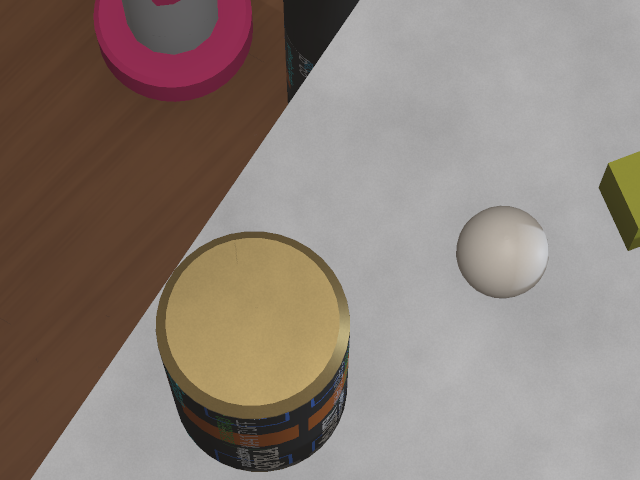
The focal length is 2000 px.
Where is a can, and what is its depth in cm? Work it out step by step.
Pixel: (255, 349)
Edge pixels: (159, 351), (348, 351)
Size in the image = 348 - 159 = 189 px
True size ≈ 7.1 cm
Distance from the camera = focal length · true size / size in the image = 2000 · 7.1 / 189 = 75.1 cm
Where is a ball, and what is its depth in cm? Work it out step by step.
Pixel: (502, 252)
Edge pixels: (456, 252), (548, 252)
Size in the image = 548 - 456 = 92 px
True size ≈ 3.9 cm
Distance from the camera = focal length · true size / size in the image = 2000 · 3.9 / 92 = 84.8 cm
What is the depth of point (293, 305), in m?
0.760
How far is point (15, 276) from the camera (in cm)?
141.1
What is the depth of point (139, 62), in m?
1.423
